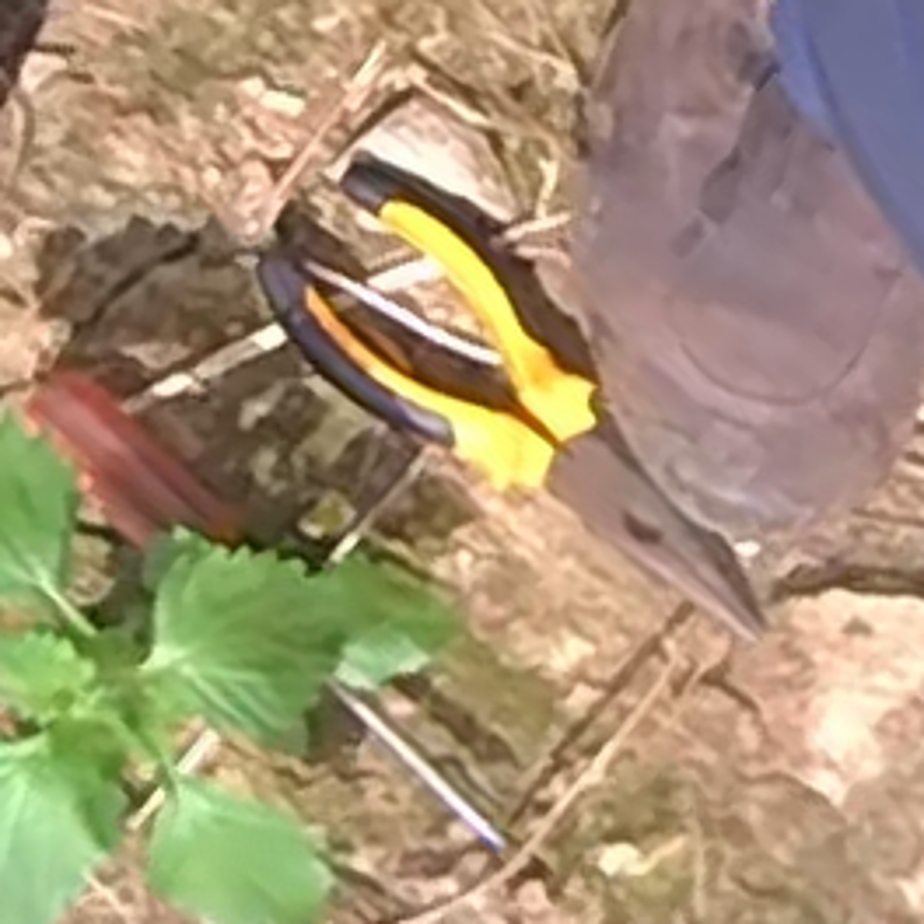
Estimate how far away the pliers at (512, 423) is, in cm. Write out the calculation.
Opposite edges: (264, 248), (766, 625)
Real span across the line of sight ≈ 16.5 cm
Apparent span = √((766 − 264)² + (625 − 248)²) = 628 px
Focal length ≈ 1960 px
Depth = focal length × real span / apparent span = 1960 × 16.5 / 628 = 51.5 cm
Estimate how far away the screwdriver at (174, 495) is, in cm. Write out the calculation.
Opposite edges: (31, 389), (505, 848)
Real span across the line of sight ≈ 17.0 cm
Apparent span = √((505 − 31)² + (848 − 389)²) = 660 px
Depth = focal length × real span / apparent span = 1960 × 17.0 / 660 = 50.5 cm
